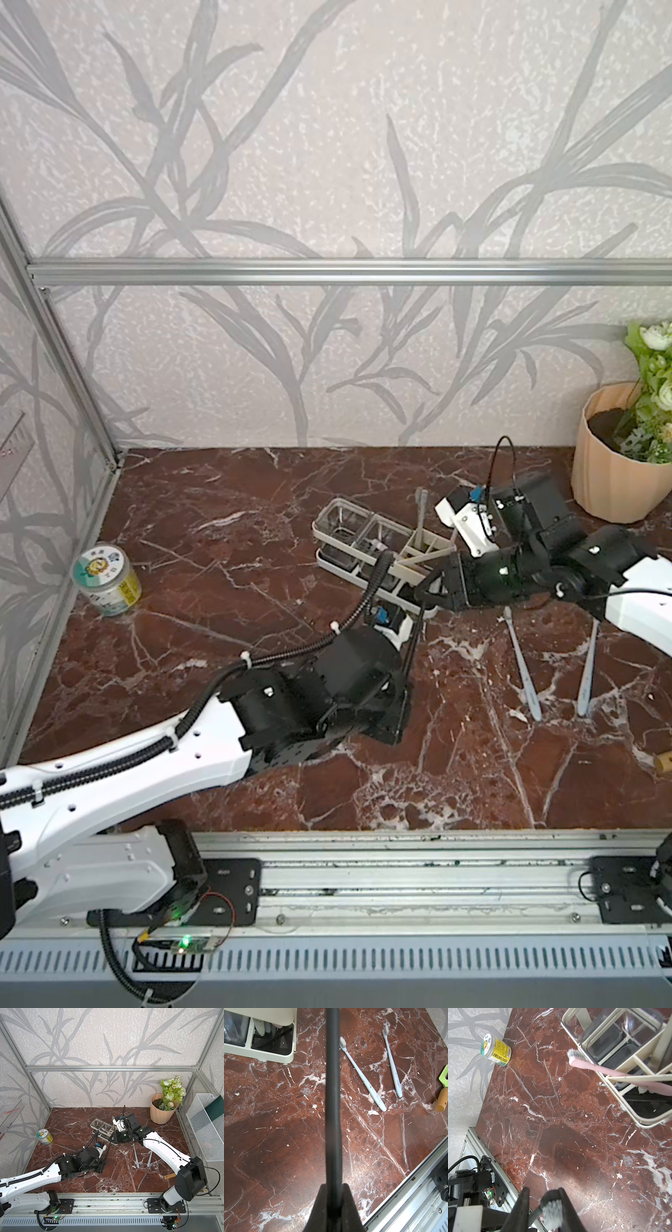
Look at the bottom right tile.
I'd like the distance from the camera to the point at [645, 1145].
[A] 10 inches
[B] 20 inches
-> A
Need the closer of the point at [464, 1164] and the cream toothbrush holder seen at [646, 1121] to the camera.
[A] the point at [464, 1164]
[B] the cream toothbrush holder seen at [646, 1121]
-> B
Distance of the point at [626, 1191] from camera < 20 inches?
[A] No
[B] Yes
-> B
Is it the case that the point at [527, 1066] is closer to the camera than the point at [602, 1174]?
[A] No
[B] Yes
-> A
What is the depth value of the point at [657, 1210]?
[A] 2 inches
[B] 1 inch
[C] 9 inches
[D] 4 inches
-> C
Determine whether the point at [623, 1183] is located at a distance greater than 5 inches from the camera.
[A] Yes
[B] No
-> A
Could you work out the distance between the point at [527, 1066] and the cream toothbrush holder seen at [646, 1121]?
[A] 35 inches
[B] 10 inches
[C] 15 inches
[D] 23 inches
-> C
